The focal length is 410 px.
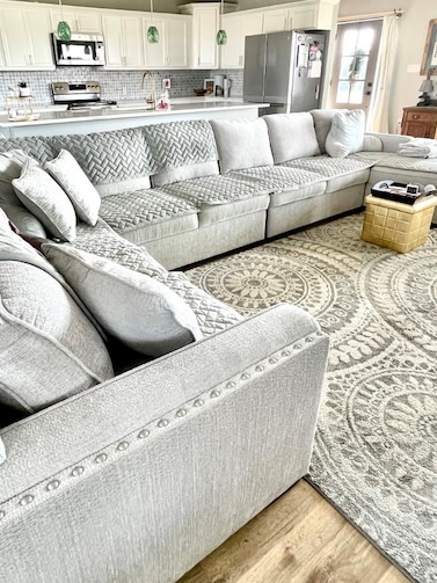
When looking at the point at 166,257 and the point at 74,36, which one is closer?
the point at 166,257

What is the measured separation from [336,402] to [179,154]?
2163 millimetres

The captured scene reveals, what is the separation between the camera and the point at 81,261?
1064 mm

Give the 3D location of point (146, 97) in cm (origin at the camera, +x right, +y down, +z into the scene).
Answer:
(-125, -336, 668)

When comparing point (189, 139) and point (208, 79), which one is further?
point (208, 79)

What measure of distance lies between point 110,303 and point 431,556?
1.17 m

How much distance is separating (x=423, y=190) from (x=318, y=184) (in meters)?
0.77

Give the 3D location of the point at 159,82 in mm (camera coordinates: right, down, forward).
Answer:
(-1028, -3603, 6651)

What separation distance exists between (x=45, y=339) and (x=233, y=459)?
556 mm

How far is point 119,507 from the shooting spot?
842 millimetres

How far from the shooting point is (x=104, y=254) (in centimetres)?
197

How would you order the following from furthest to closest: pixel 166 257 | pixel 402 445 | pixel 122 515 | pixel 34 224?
pixel 166 257, pixel 34 224, pixel 402 445, pixel 122 515

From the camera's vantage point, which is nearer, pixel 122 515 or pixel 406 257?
pixel 122 515

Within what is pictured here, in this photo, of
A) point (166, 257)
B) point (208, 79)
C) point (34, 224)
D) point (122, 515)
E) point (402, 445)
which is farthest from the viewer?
point (208, 79)

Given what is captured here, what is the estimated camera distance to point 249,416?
102 cm

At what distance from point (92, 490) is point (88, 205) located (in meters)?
1.85

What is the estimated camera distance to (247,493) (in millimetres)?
1184

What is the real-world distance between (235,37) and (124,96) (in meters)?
2.07

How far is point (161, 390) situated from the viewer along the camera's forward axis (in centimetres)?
86

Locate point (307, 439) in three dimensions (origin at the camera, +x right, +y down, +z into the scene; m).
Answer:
(0.27, 0.44, 1.32)

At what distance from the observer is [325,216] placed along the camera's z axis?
12.0ft

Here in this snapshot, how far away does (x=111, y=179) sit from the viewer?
2764mm

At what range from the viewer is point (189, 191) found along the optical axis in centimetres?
287
